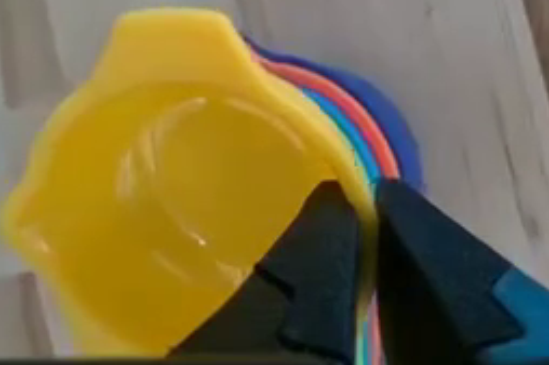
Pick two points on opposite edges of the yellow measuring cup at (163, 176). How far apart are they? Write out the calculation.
True size ≈ 5.0 cm
Edges: (33, 266), (293, 87)
Apparent size = √((293 − 33)² + (266 − 87)²) = 316 px
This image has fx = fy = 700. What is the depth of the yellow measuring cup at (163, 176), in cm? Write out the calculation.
Distance = focal length × true size ÷ apparent size = 700 × 5.0 ÷ 316 = 11.1 cm
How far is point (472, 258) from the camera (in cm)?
7.7
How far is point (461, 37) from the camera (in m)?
0.238
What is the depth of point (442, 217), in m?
0.090
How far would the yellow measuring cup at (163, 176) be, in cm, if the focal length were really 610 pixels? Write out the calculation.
Distance = focal length × true size ÷ apparent size = 610 × 5.0 ÷ 316 = 9.7 cm
